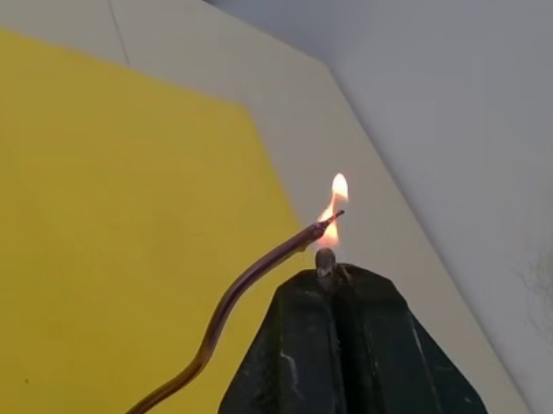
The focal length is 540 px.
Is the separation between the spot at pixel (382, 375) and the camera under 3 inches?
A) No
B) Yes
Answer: B)
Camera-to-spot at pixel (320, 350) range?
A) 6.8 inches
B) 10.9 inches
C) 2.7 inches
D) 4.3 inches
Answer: C)
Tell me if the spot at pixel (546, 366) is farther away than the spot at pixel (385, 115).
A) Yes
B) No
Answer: B)
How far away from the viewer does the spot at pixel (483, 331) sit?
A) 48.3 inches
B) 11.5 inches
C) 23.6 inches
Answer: C)
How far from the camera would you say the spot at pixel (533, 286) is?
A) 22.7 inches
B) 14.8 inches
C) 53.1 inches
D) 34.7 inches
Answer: A)
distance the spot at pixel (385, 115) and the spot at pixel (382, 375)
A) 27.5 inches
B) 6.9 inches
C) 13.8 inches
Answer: A)
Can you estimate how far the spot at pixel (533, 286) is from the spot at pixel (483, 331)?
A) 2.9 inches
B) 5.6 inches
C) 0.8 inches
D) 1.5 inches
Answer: A)
